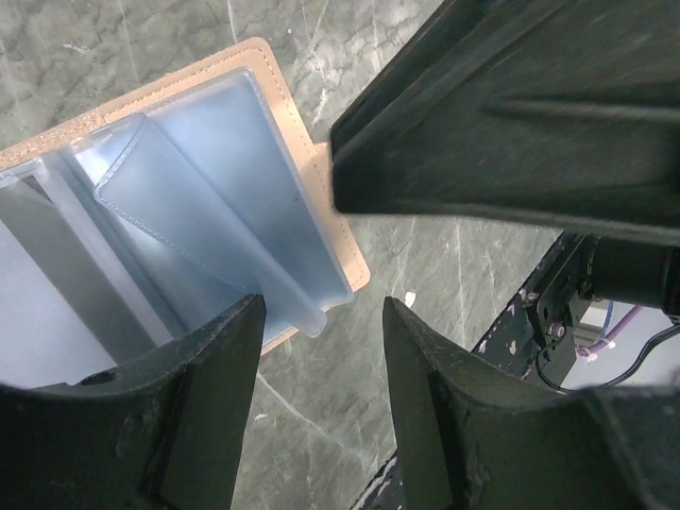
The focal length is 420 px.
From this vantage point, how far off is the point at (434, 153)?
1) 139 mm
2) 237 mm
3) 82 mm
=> 3
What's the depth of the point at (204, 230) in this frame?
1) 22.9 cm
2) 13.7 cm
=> 2
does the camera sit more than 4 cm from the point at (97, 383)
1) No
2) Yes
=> 2
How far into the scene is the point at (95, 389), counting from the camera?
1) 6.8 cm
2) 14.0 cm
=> 1
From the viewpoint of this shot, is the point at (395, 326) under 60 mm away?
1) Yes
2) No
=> 2
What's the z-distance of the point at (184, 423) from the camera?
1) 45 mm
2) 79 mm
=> 2
